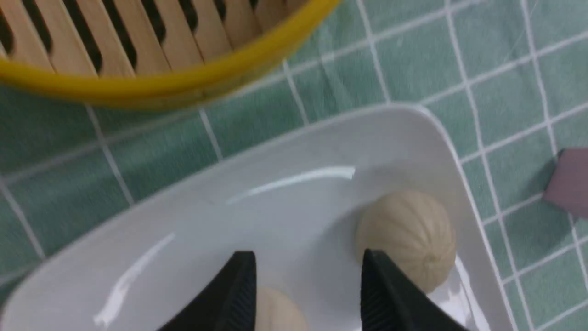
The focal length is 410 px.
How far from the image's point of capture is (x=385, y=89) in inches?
9.43

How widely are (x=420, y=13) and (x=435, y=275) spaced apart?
0.482 feet

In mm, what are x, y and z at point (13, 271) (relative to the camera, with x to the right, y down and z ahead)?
(-137, 49, 202)

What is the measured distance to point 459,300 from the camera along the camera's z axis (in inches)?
9.70

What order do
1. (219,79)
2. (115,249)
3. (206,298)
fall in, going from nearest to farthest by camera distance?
(206,298) < (219,79) < (115,249)

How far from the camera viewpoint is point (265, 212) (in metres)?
0.22

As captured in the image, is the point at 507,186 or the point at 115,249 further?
the point at 507,186

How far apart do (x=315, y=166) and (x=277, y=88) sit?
46mm

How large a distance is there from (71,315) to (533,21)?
1.012 ft

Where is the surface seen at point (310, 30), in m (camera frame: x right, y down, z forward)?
(0.006, -0.053, 0.159)

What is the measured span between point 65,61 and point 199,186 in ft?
0.25

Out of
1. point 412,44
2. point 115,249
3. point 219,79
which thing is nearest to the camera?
point 219,79

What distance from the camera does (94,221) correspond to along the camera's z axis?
0.20 m

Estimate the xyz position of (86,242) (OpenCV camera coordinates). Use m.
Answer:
(-0.094, 0.032, 0.187)

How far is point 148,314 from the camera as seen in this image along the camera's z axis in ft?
0.69

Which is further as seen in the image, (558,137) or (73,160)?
(558,137)

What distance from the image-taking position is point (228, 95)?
21.1 centimetres

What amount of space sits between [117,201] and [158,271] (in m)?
0.04

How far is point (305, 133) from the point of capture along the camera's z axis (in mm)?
210

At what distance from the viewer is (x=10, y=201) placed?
19.8 cm

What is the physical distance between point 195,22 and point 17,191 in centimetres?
11.8

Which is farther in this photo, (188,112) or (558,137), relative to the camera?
(558,137)

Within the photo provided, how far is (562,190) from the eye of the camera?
0.26 m
